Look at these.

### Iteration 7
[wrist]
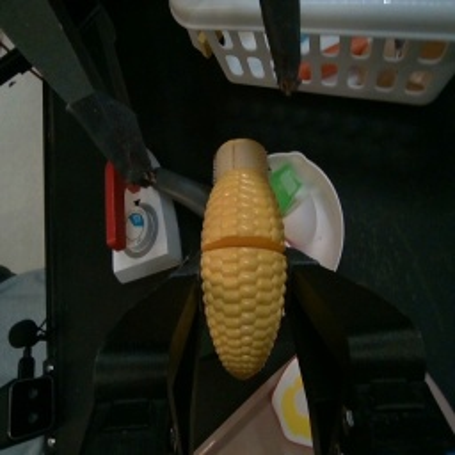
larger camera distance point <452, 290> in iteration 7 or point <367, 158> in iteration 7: point <367, 158> in iteration 7

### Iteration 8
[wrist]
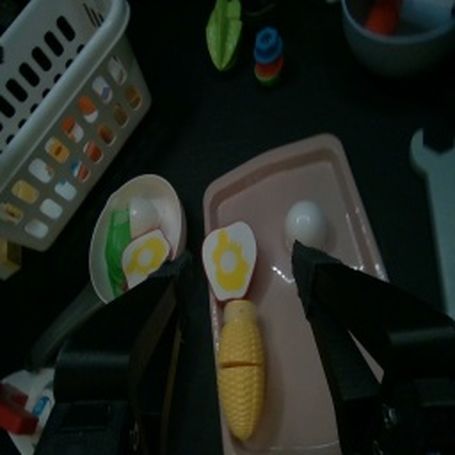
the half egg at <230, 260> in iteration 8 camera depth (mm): 263
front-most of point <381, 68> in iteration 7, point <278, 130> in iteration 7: point <381, 68> in iteration 7
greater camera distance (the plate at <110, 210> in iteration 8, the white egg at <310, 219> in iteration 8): plate
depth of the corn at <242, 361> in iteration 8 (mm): 220
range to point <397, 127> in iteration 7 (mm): 288
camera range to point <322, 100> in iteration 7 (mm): 320
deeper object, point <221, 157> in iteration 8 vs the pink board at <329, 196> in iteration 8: point <221, 157> in iteration 8
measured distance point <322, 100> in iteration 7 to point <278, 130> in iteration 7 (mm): 56
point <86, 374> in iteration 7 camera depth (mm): 319
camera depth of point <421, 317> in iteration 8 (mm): 77
